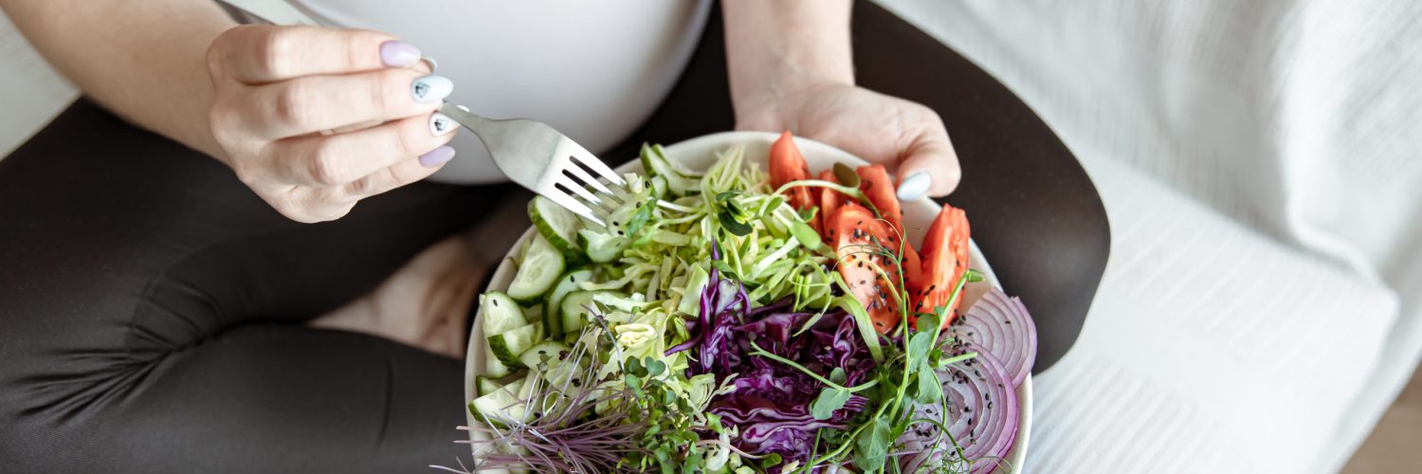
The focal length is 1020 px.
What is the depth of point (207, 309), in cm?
60.2
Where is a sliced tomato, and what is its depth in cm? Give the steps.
Position in the image: (861, 261)
Edge pixels: (845, 204), (887, 332)
Apparent size = sqrt((887 - 845)^2 + (332 - 204)^2) = 135 px
True size ≈ 6.4 cm
Depth = focal length * true size / apparent size = 1020 * 6.4 / 135 = 48.4 cm
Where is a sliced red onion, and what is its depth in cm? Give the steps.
Position in the image: (998, 334)
Edge pixels: (969, 308), (1032, 362)
Apparent size = sqrt((1032 - 969)^2 + (362 - 308)^2) = 83 px
True size ≈ 4.0 cm
Depth = focal length * true size / apparent size = 1020 * 4.0 / 83 = 49.2 cm
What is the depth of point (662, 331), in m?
0.46
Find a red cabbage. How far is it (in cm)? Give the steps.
Position in the image: (773, 380)
Edge pixels: (701, 303), (847, 426)
Apparent size = sqrt((847 - 701)^2 + (426 - 303)^2) = 191 px
True size ≈ 8.6 cm
Depth = focal length * true size / apparent size = 1020 * 8.6 / 191 = 45.9 cm
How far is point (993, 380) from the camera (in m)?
0.47
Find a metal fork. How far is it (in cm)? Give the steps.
Position in the image: (543, 161)
Edge pixels: (444, 104), (616, 202)
Apparent size = sqrt((616 - 444)^2 + (202 - 104)^2) = 198 px
True size ≈ 8.7 cm
Depth = focal length * true size / apparent size = 1020 * 8.7 / 198 = 44.8 cm
